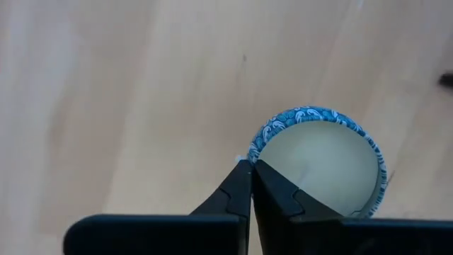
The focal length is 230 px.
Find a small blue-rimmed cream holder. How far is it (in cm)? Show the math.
Pixel: (318, 120)
Edge pixels: (267, 121), (385, 188)
Size in the image = sqrt((385 - 267)^2 + (188 - 121)^2) = 136 px
Physical size: about 6.0 cm
Distance = focal length * physical size / size in the image = 230 * 6.0 / 136 = 10.1 cm
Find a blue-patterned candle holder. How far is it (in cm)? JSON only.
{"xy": [298, 115], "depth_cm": 10.4}
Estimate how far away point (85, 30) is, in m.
0.17
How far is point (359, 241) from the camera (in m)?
0.04
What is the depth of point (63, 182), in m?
0.18
